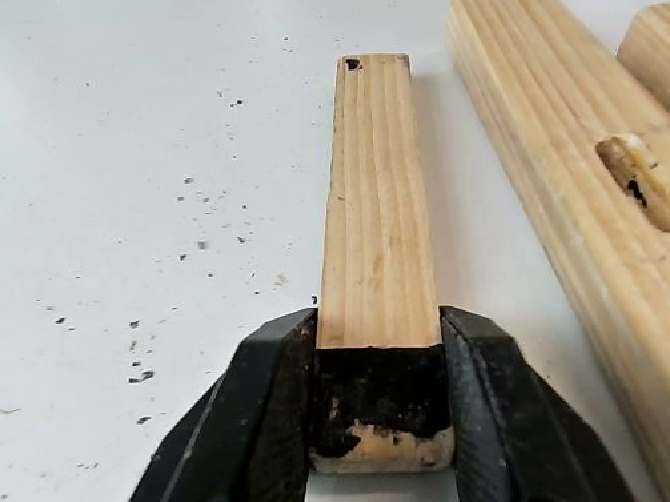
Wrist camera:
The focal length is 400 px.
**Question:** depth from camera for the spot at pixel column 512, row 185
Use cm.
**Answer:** 13.3 cm

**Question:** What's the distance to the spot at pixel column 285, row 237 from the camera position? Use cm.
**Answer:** 12.8 cm

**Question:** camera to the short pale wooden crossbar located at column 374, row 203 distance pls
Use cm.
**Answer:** 11.5 cm

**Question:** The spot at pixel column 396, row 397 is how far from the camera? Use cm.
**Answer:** 8.0 cm

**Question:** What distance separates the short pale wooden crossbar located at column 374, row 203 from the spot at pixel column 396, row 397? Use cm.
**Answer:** 5.6 cm

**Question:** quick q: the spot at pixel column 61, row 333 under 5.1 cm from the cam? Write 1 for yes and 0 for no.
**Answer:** 0

